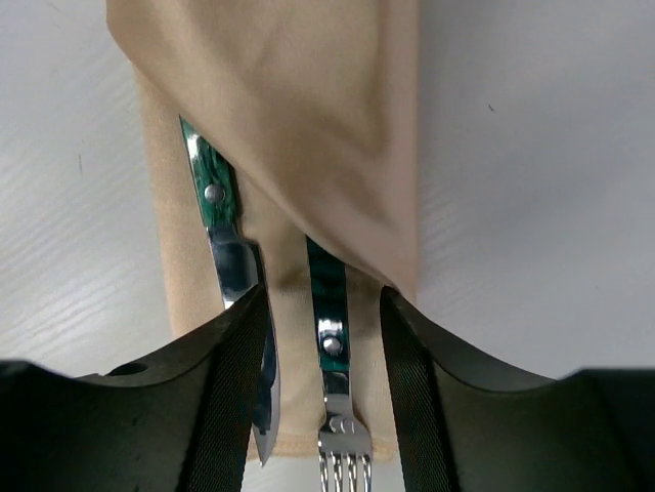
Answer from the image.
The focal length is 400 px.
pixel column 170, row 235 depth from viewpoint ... 0.152 m
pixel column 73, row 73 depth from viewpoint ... 0.139 m
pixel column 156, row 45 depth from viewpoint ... 0.114 m
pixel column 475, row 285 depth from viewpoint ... 0.160 m
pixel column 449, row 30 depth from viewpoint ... 0.126 m
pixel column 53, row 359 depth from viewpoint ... 0.192 m
